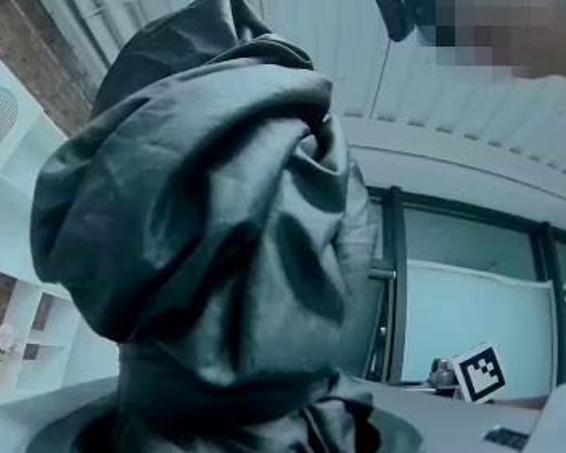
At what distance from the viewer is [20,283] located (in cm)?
69.7

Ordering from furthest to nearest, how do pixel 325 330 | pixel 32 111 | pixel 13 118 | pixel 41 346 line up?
pixel 41 346 > pixel 32 111 > pixel 13 118 > pixel 325 330

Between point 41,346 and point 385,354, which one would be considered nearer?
point 41,346

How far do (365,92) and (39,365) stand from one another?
2.66 meters

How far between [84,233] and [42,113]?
1.16 meters

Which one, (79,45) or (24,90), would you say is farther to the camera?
(79,45)

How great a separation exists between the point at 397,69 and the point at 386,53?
13.9cm

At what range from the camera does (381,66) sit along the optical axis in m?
1.46

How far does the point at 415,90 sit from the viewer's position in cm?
156.3

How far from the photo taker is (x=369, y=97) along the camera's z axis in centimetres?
167.5

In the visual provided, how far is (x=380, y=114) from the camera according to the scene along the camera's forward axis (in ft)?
5.86

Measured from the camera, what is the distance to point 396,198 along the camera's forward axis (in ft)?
6.35

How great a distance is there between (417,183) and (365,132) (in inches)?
23.36

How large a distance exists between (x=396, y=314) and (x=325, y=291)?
1.69 meters

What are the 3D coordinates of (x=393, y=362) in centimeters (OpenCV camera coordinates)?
(71.6, 81.0, 136.4)

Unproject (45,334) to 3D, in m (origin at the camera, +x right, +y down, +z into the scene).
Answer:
(-1.222, 0.561, 0.810)

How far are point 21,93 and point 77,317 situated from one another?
1076 mm

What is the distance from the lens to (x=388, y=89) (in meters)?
1.59

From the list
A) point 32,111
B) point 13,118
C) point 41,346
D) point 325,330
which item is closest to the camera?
point 325,330

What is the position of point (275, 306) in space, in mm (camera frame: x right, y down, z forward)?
(-2, 25, 75)

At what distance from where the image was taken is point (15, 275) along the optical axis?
1.896 ft

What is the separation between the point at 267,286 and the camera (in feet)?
0.25

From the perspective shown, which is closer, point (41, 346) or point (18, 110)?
point (18, 110)
